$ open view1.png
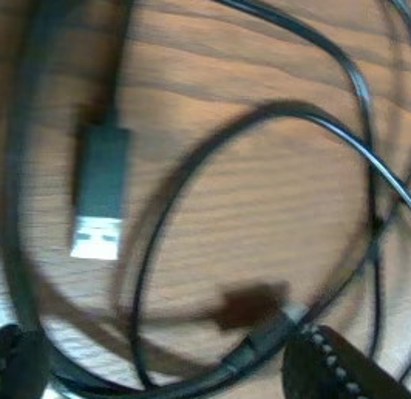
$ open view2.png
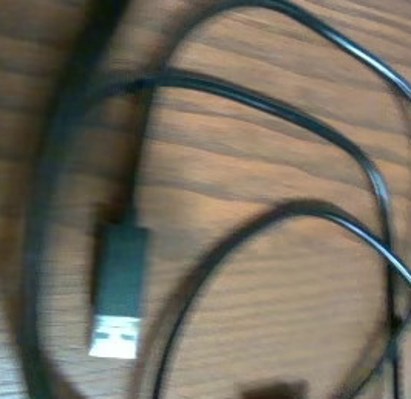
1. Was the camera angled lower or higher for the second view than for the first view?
higher
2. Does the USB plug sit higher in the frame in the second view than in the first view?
no
